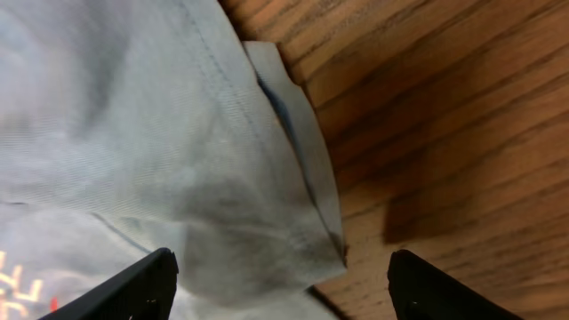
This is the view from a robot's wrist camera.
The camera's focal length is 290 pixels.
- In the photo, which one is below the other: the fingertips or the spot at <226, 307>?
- the spot at <226, 307>
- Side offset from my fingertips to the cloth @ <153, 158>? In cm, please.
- left by 5.1 cm
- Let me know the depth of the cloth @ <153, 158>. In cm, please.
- approximately 11.3 cm
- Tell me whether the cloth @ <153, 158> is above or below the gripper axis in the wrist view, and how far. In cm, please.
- up by 2.4 cm
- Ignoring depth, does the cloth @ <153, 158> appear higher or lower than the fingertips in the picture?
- higher
